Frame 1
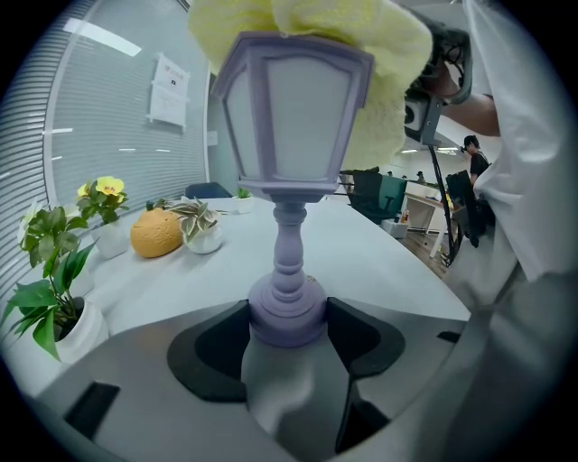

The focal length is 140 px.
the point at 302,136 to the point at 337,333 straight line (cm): 10.8
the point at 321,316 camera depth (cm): 9.9
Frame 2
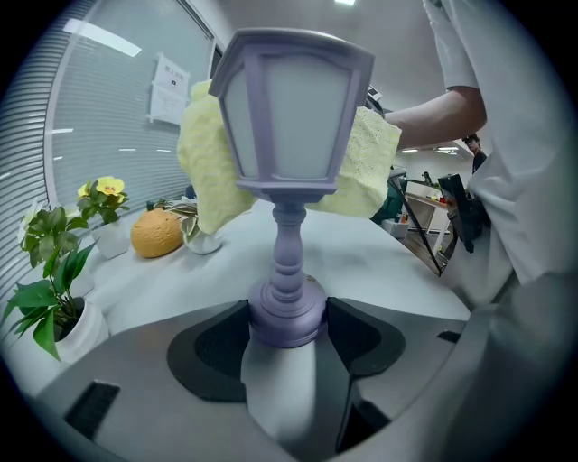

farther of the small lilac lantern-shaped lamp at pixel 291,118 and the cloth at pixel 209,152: cloth
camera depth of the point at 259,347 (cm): 8.3
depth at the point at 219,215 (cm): 9.4
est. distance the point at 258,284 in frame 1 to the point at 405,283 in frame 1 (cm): 17.9
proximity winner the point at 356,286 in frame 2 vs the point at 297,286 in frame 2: point at 297,286 in frame 2
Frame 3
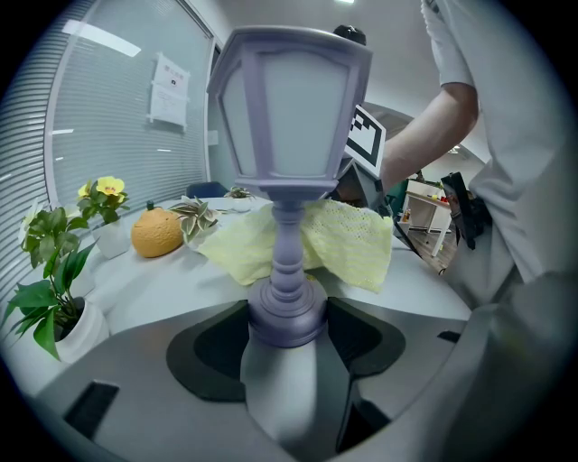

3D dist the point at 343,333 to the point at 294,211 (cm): 7.8
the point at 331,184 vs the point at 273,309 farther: point at 273,309
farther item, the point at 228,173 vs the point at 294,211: point at 228,173
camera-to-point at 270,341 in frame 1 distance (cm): 8.4
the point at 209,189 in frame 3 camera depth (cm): 89.2
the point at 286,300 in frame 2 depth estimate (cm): 9.3
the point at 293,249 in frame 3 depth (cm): 7.8
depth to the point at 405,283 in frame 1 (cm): 13.8
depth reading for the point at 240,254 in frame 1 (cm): 19.8
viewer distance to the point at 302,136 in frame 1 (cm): 4.1
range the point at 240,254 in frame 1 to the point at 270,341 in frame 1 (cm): 13.7
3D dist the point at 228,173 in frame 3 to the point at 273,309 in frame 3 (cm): 221.7
